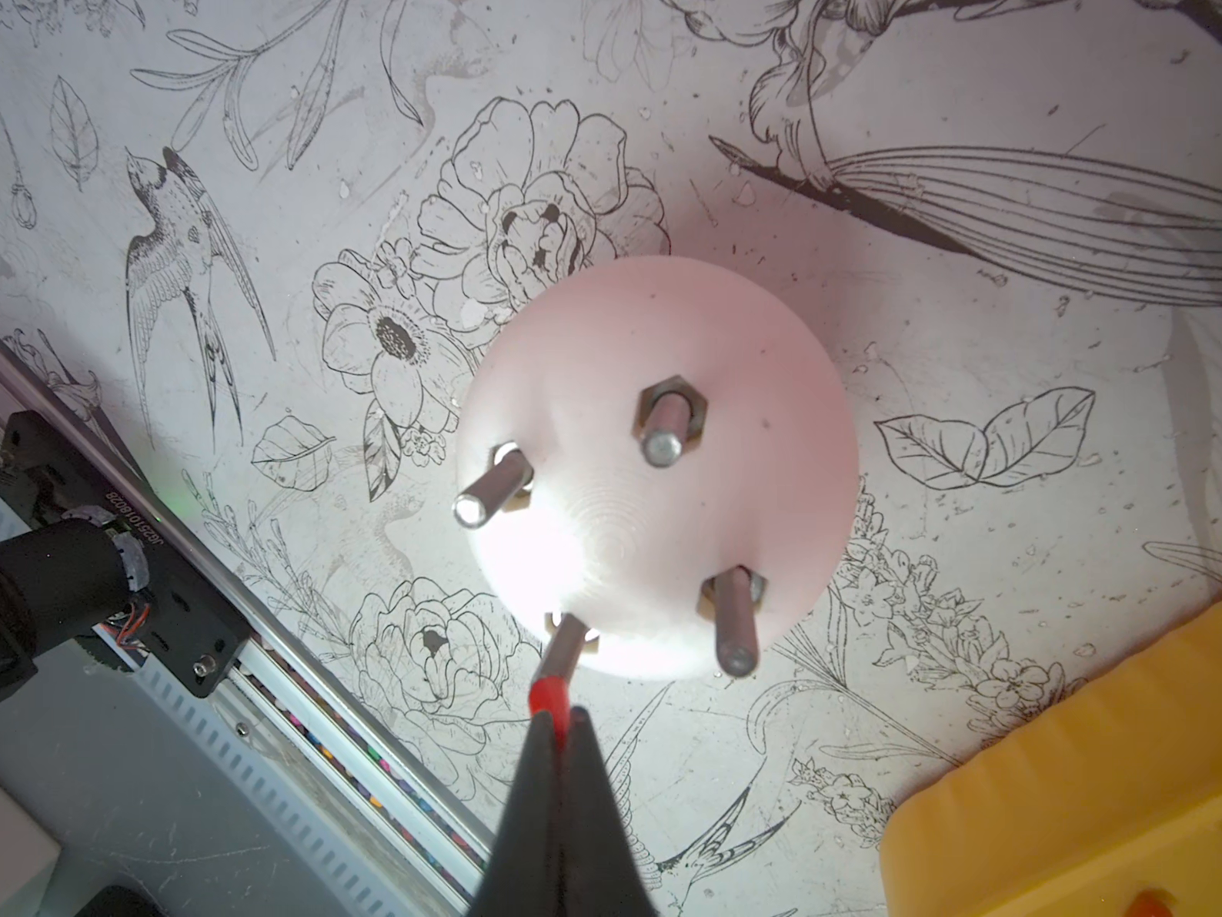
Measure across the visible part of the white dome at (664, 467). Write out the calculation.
Real span ≈ 9.9 cm
Opposite edges: (455, 476), (858, 460)
Apparent span = √((858 - 455)² + (476 - 460)²) = 403 px
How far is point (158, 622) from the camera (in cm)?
33.1
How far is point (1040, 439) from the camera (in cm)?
18.6
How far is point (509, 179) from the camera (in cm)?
21.5
